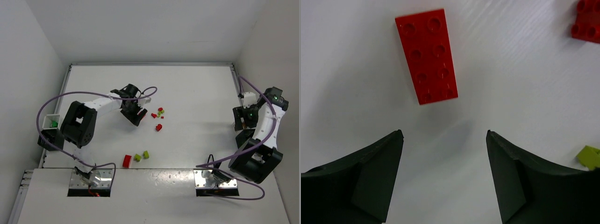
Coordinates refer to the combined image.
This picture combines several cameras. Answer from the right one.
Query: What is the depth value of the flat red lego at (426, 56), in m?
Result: 0.126 metres
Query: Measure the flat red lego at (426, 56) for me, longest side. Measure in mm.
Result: 63 millimetres
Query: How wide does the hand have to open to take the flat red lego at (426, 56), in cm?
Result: 3.1 centimetres
